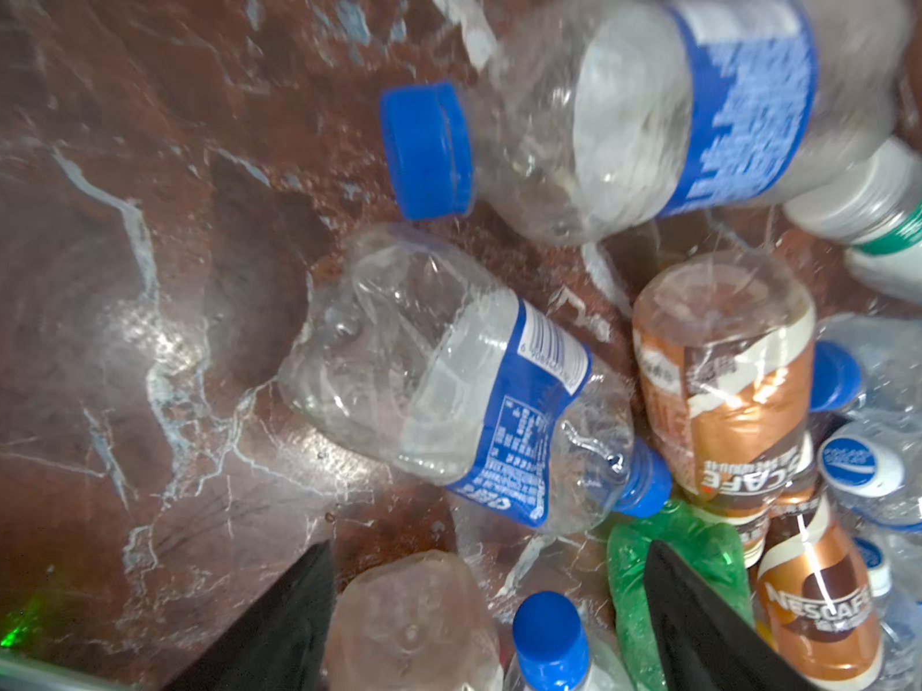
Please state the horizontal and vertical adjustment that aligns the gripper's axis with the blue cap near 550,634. right: 0.027 m / down: 0.084 m
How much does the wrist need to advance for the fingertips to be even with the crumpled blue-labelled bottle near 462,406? around 0.024 m
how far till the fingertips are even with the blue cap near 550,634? around 0.031 m
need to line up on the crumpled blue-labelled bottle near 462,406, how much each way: left: 0.006 m / up: 0.027 m
